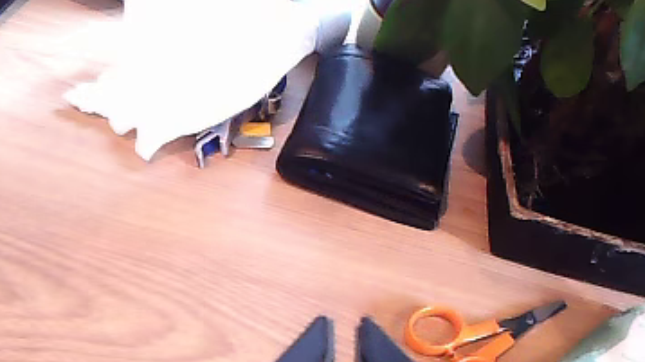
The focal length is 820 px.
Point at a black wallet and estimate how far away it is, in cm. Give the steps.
Position in the image: (368, 143)
Edge pixels: (303, 106), (449, 160)
Apparent size = √((449 − 303)² + (160 − 106)²) = 156 px
Actual size ≈ 8.8 cm
Distance = focal length × actual size ÷ apparent size = 820 × 8.8 ÷ 156 = 46.3 cm
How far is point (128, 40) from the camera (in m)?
0.46
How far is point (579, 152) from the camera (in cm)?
49.0
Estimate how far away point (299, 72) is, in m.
0.52
